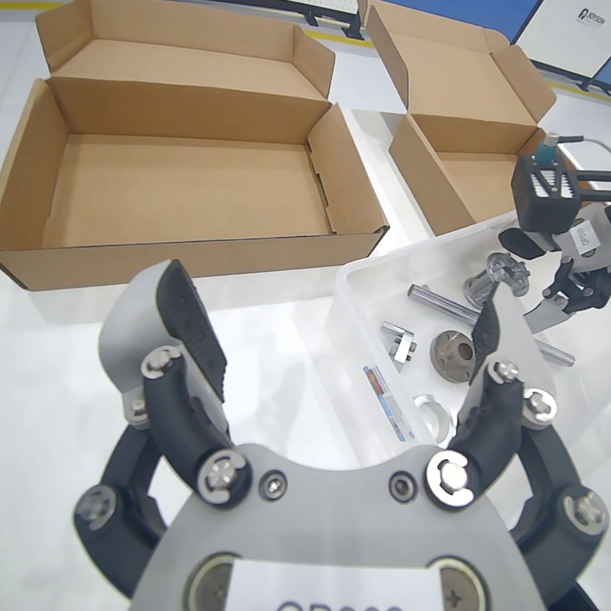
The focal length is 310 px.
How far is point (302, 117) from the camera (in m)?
0.421
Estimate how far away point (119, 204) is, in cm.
32.5
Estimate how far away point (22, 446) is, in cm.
20.3
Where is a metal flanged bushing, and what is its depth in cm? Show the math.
Location: (451, 347)
Opposite edges: (453, 330), (453, 382)
Apparent span = 382 − 330 = 52 px
Physical span ≈ 5.3 cm
Distance = focal length × physical span / apparent span = 310 × 5.3 / 52 = 31.6 cm
